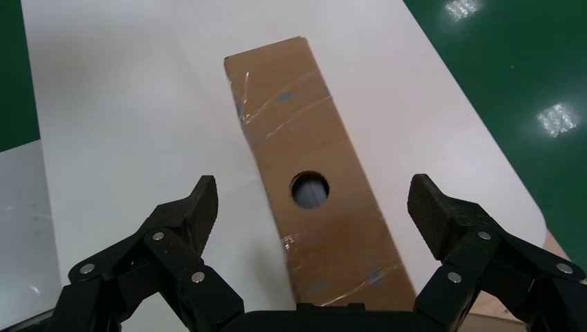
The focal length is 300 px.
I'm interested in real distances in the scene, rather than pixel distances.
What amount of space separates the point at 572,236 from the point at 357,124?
3.419ft

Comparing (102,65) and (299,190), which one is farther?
(102,65)

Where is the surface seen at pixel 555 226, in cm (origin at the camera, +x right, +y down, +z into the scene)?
(87.7, 19.4, 100.8)

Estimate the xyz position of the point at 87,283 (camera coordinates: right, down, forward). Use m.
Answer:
(-0.056, 0.031, 0.081)

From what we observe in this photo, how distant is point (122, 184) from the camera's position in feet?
1.326

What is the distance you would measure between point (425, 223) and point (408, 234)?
0.283 m

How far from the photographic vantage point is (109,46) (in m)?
0.472

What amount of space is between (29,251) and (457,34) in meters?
1.515

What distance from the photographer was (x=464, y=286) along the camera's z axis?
7.7 centimetres

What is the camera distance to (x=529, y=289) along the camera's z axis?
0.301ft

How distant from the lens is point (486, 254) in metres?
0.090

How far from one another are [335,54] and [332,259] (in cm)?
40.2

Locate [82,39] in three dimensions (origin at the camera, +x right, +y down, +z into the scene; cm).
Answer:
(-34.0, -20.7, 47.7)

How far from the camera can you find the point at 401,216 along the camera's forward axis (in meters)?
0.402

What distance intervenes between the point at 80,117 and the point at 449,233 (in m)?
0.499

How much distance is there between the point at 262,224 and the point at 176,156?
152mm

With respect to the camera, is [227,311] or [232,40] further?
[232,40]

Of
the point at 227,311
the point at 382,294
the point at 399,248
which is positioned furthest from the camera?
the point at 399,248

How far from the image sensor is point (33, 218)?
0.756 meters

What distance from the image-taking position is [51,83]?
1.481ft

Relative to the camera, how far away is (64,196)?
40.0 cm

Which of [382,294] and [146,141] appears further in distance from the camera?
[146,141]

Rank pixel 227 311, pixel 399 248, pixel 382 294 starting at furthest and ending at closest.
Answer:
pixel 399 248, pixel 382 294, pixel 227 311
